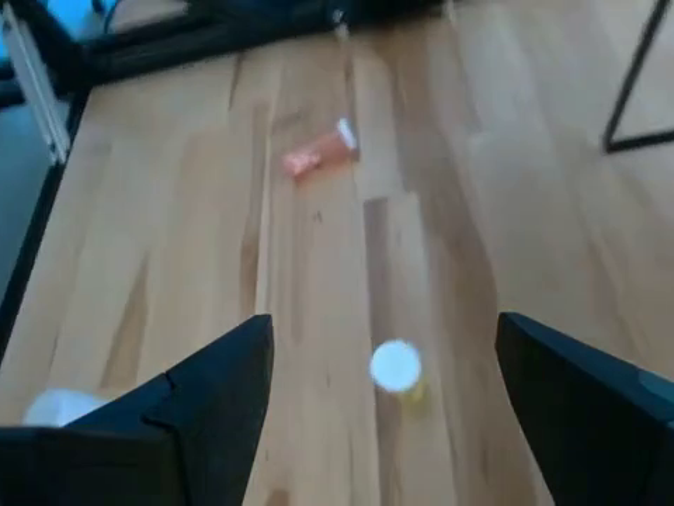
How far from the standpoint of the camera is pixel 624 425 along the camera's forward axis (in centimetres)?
6.4

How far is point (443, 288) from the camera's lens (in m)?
0.316

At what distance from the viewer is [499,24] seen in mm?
419

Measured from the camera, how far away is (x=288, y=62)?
18.48 inches

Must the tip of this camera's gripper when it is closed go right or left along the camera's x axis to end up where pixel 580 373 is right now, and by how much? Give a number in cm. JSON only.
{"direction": "right", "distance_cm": 2.6}

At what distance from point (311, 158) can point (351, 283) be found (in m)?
0.125

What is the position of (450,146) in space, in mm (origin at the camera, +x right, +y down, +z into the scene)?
(93, -87, 370)

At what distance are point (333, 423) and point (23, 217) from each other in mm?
386

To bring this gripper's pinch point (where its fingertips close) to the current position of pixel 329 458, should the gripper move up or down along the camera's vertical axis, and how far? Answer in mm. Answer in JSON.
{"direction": "down", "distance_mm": 110}

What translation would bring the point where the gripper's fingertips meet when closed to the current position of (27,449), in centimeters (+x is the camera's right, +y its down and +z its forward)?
(-3.8, -0.3, -7.3)

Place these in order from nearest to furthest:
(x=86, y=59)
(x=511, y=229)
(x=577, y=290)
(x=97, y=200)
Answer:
1. (x=577, y=290)
2. (x=511, y=229)
3. (x=97, y=200)
4. (x=86, y=59)

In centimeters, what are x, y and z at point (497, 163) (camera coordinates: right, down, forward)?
(12.5, -6.9, 35.1)

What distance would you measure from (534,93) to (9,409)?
49.4cm

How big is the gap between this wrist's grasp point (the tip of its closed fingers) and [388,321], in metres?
0.210

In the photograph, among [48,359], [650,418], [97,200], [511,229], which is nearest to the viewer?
[650,418]

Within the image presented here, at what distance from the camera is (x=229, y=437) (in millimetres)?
78

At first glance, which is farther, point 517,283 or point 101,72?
point 101,72

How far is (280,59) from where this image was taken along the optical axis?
1.556 ft

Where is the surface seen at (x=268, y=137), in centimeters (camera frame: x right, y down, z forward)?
(-6.3, -10.8, 42.7)

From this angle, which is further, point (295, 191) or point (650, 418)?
point (295, 191)

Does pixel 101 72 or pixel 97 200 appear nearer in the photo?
pixel 97 200

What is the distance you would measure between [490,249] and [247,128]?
10.10 inches

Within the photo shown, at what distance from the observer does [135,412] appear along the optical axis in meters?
0.062

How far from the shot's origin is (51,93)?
483mm

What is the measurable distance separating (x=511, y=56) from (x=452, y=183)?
14.2cm

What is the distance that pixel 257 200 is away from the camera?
39.5 centimetres

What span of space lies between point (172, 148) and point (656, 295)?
1.394 feet
